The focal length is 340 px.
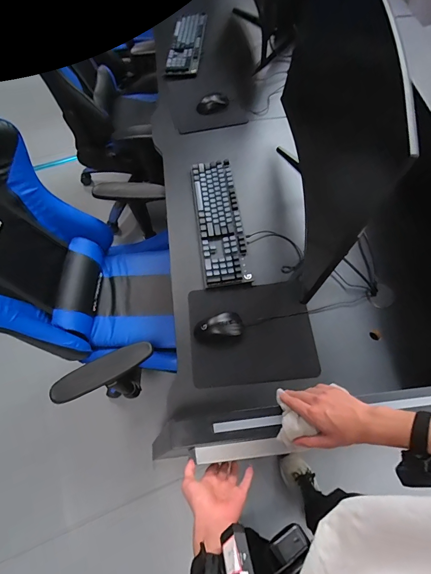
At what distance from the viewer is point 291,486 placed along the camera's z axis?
125.3 centimetres

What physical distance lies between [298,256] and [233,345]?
0.991 ft

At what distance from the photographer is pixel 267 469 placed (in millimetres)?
1270

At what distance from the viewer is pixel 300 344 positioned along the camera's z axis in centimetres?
79.7

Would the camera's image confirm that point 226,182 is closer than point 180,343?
No

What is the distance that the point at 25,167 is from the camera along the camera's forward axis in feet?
2.87

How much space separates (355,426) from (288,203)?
0.70 metres

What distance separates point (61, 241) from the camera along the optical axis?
1.01m

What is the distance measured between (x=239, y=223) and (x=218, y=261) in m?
0.13

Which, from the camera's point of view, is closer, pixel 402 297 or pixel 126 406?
pixel 402 297

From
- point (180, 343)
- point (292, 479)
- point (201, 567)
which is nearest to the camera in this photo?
point (201, 567)

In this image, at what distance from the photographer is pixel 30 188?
2.949ft

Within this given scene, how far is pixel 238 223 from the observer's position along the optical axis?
0.94 metres

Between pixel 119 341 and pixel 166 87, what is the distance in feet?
3.04

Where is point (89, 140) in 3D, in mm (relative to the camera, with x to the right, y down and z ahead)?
(-515, -600, 1390)

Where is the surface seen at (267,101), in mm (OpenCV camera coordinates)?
(180, -642, 1176)

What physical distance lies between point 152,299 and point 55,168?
45.68 inches

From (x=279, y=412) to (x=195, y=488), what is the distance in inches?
7.36

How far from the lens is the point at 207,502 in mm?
505

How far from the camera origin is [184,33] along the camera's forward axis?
1.34 metres

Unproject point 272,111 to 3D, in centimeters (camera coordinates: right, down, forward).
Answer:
(19.5, -59.7, 115.4)

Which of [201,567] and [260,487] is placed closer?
[201,567]

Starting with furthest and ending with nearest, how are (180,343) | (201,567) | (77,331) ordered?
(77,331)
(180,343)
(201,567)
